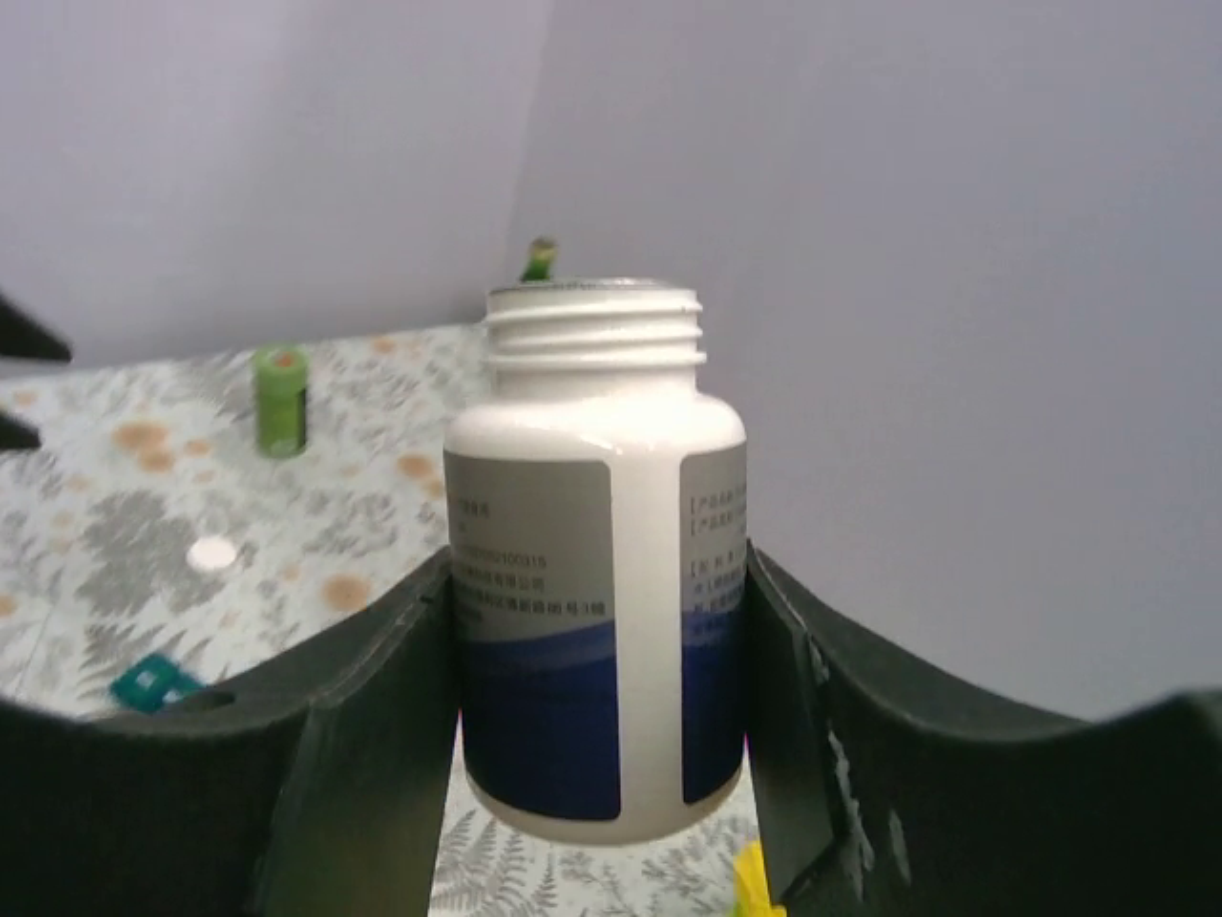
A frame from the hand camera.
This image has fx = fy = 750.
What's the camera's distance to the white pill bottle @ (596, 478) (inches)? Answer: 4.1 inches.
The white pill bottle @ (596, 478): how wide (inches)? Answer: 1.8 inches.
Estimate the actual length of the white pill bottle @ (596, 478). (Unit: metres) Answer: 0.086 metres.
